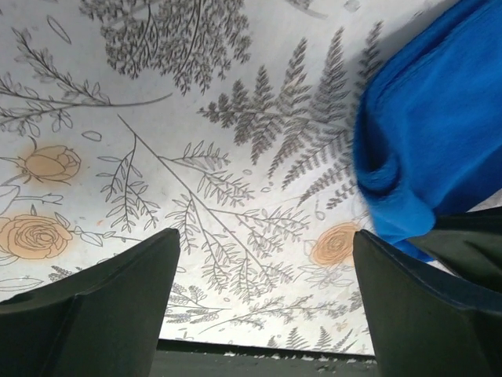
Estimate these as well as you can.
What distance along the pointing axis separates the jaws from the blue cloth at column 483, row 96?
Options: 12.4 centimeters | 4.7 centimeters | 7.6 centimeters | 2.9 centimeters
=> 7.6 centimeters
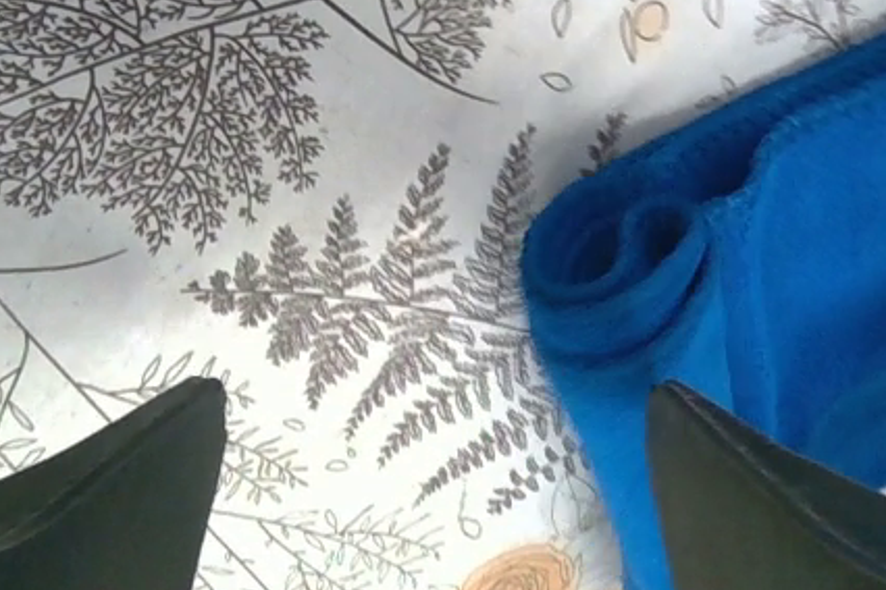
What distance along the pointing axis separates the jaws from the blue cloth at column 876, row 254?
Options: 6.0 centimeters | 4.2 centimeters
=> 6.0 centimeters
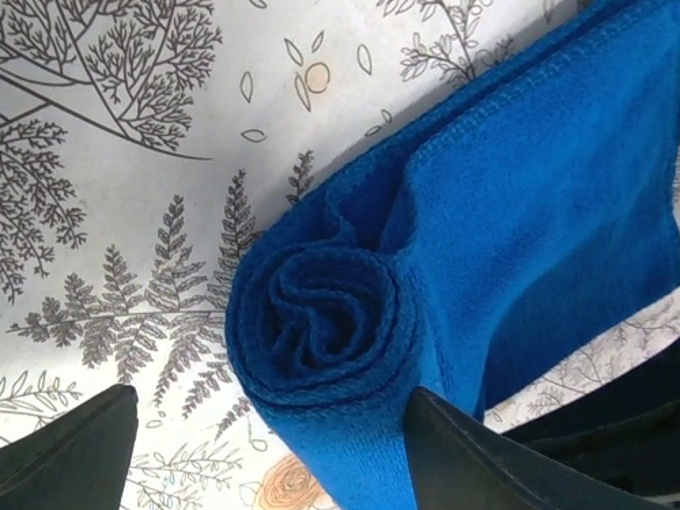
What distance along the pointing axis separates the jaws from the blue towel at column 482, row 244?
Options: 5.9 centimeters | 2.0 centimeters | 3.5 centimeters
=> 5.9 centimeters
